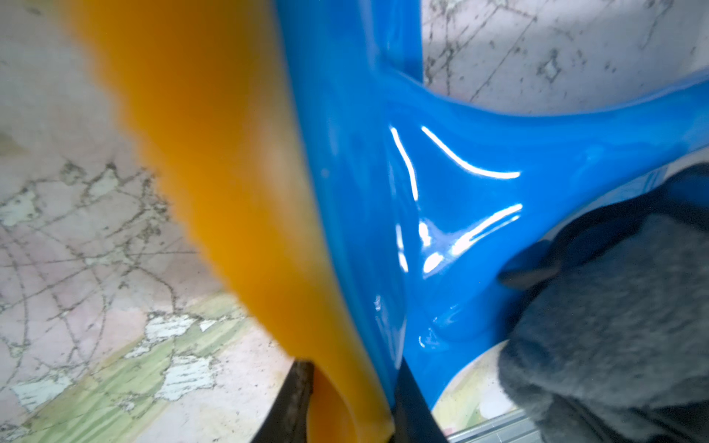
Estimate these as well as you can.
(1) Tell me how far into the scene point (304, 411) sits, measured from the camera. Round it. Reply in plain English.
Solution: In this image, the depth of point (304, 411) is roughly 0.06 meters.
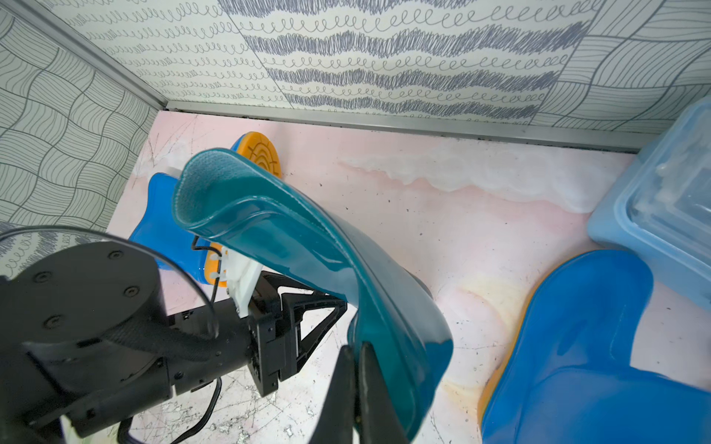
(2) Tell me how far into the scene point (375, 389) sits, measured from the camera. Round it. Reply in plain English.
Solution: In this image, the depth of point (375, 389) is roughly 0.07 meters.
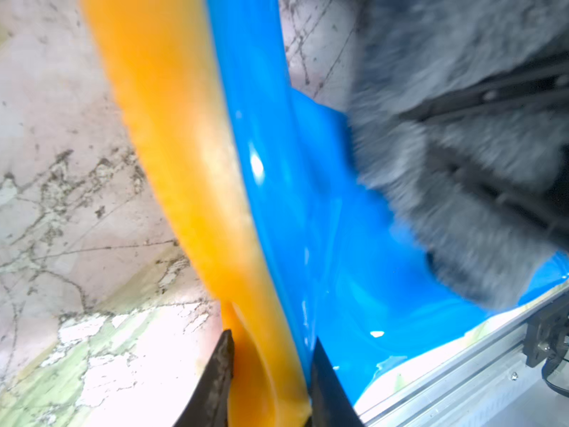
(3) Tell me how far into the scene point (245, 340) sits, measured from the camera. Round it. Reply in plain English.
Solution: In this image, the depth of point (245, 340) is roughly 0.08 meters.
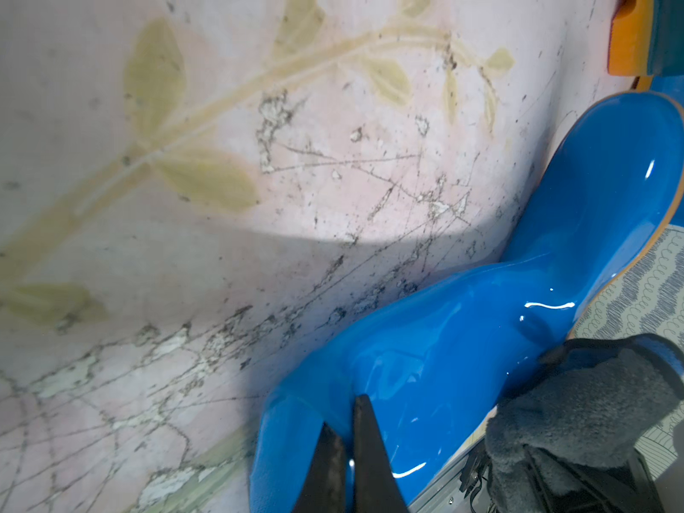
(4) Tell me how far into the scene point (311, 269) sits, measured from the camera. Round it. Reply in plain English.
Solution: In this image, the depth of point (311, 269) is roughly 0.12 meters.
